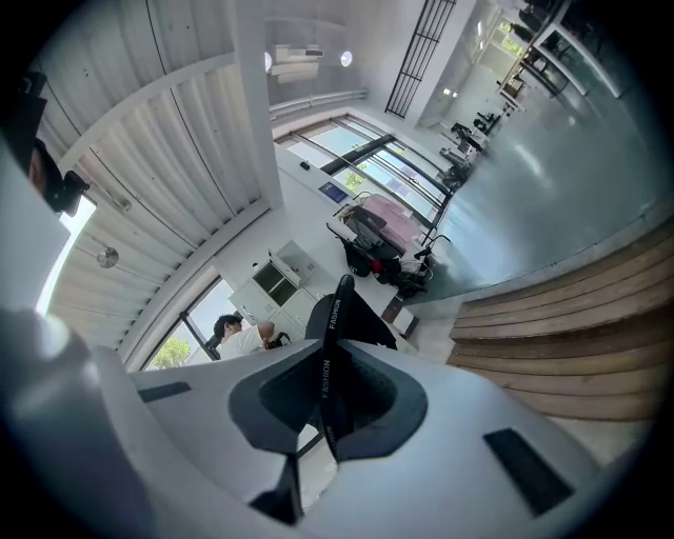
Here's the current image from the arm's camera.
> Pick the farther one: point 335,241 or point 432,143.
Point 432,143
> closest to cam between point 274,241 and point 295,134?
Point 274,241
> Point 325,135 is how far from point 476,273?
Approximately 4.98 m
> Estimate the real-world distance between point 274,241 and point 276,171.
Approximately 0.96 m
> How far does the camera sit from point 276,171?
Approximately 1.81 m
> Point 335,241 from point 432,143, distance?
Approximately 5.31 m
